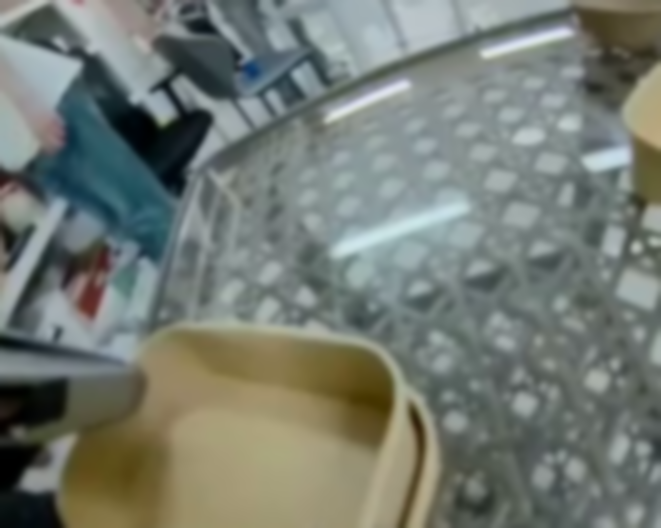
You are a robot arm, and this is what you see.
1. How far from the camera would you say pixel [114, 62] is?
Roughly 2211 mm
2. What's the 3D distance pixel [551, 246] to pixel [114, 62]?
Roughly 2869 mm
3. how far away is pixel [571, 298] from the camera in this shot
Roughly 189 mm
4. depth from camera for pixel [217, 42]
Roughly 1325 mm
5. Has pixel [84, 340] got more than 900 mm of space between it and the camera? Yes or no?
Yes
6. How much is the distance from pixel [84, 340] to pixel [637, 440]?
Roughly 1520 mm
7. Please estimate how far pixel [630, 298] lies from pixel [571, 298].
Roughly 34 mm
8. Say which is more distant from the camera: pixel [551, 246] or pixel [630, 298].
Pixel [551, 246]
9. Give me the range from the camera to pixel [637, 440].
Roughly 127 mm
